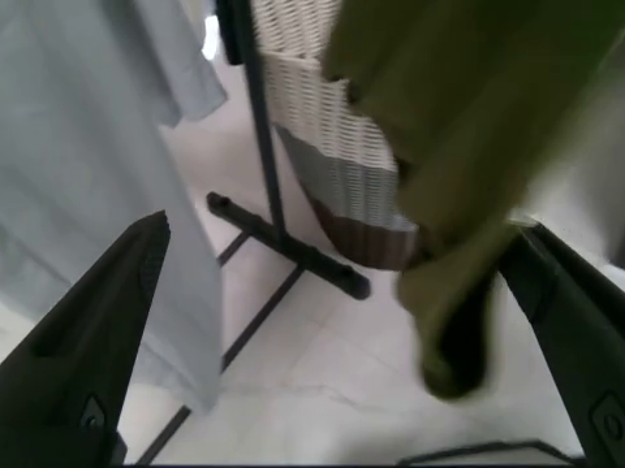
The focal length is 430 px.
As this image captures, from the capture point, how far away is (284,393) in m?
0.710

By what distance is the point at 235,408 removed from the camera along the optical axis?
0.698 metres

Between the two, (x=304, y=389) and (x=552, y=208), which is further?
(x=552, y=208)

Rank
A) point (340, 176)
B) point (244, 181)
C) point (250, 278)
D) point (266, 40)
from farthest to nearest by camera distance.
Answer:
1. point (244, 181)
2. point (250, 278)
3. point (340, 176)
4. point (266, 40)

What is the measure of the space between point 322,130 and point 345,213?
170 mm

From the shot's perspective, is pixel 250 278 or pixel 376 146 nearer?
pixel 376 146

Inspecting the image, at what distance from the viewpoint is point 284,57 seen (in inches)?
19.98

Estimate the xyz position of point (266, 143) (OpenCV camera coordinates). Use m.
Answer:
(-0.070, -0.136, 0.632)

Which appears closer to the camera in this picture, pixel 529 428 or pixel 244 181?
pixel 529 428

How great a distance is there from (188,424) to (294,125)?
1.676 feet

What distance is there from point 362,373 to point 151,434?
364mm

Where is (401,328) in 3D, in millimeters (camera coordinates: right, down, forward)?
(159, 169, 764)

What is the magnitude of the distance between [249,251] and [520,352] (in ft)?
1.748

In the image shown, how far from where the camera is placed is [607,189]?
36.21 inches

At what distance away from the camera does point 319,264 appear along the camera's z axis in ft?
2.707

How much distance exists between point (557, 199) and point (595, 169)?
13.2cm

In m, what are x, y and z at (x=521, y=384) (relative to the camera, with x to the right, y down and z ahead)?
(0.348, 0.251, 0.711)

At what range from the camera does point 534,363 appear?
726mm

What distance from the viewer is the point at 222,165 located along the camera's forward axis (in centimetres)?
99.2

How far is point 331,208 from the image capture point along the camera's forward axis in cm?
70.8

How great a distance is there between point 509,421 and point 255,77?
2.140 feet

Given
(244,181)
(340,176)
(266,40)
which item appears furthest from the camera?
(244,181)

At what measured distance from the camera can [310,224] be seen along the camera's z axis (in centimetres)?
88.8
